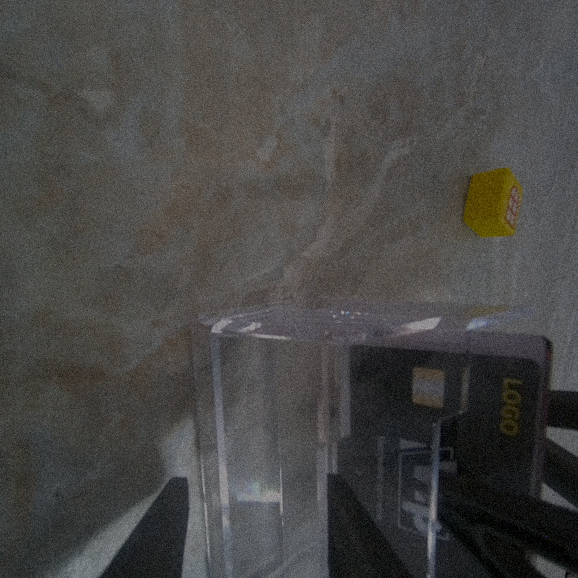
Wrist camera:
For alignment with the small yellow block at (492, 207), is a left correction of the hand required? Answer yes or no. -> No
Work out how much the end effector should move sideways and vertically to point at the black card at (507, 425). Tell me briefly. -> 7.3 centimetres right and 1.9 centimetres up to line up with the black card at (507, 425).
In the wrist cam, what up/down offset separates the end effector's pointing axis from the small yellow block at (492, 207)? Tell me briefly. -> I'd say 4.9 centimetres up.
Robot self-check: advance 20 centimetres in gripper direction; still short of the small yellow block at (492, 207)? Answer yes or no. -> No
